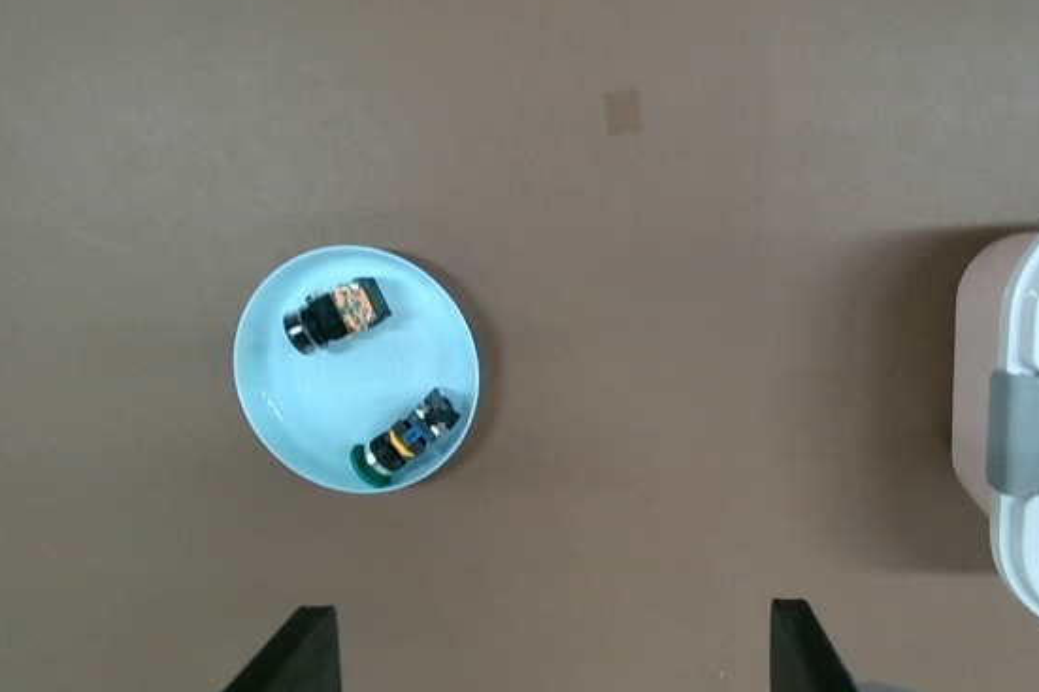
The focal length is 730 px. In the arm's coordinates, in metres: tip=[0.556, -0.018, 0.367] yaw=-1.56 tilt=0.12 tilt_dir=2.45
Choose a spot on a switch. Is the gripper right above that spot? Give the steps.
Switch: pixel (346, 312)
Spot straight below the gripper: (631, 333)
Error right in the picture ≈ -0.202 m
Error up in the picture ≈ 0.022 m
Picture right, in the arm's axes = (cos(yaw), sin(yaw)) = (cos(-1.56), sin(-1.56)) = (0.011, -1.000)
Picture up, in the arm's axes = (-sin(yaw), cos(yaw)) = (1.000, 0.011)
Move = error right * picture right + error up * picture up = -0.202 * (0.011, -1.000) + 0.022 * (1.000, 0.011) = (0.020, 0.202) m
New position = tip + move = (0.556, -0.018) + (0.020, 0.202) = (0.576, 0.184) m
Distance to move = sqrt(0.020^2 + 0.202^2) = 0.203 m
Lined up (within 0.02 m)? 0.203 >= 0.02, so no
